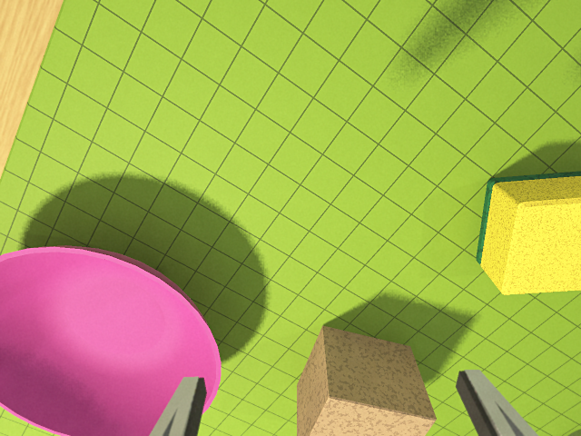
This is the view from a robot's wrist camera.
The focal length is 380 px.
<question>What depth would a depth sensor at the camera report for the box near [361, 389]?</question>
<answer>The box near [361, 389] sits about 228 millimeters away.</answer>
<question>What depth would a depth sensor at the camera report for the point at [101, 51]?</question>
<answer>The point at [101, 51] sits about 191 millimeters away.</answer>
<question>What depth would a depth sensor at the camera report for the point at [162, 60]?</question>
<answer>The point at [162, 60] sits about 193 millimeters away.</answer>
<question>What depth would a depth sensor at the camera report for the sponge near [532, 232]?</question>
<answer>The sponge near [532, 232] sits about 193 millimeters away.</answer>
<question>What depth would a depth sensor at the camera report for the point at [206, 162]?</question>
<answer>The point at [206, 162] sits about 217 millimeters away.</answer>
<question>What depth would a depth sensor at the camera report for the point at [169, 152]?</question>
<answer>The point at [169, 152] sits about 214 millimeters away.</answer>
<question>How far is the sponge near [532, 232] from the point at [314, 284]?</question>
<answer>About 128 millimeters, straight-line.</answer>
